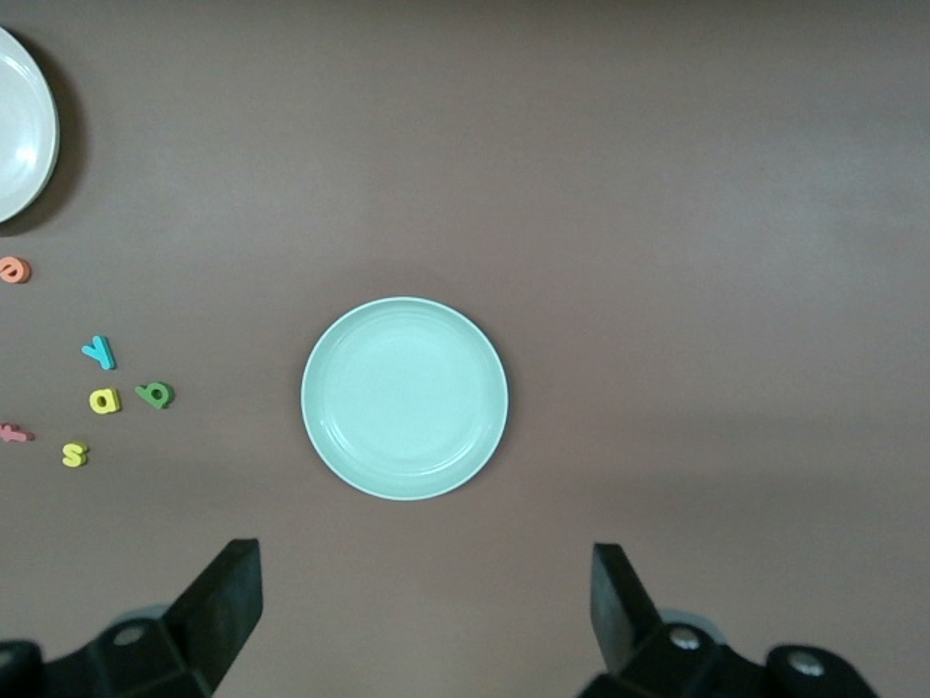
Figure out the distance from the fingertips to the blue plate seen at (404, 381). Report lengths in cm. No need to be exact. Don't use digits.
Forty centimetres.
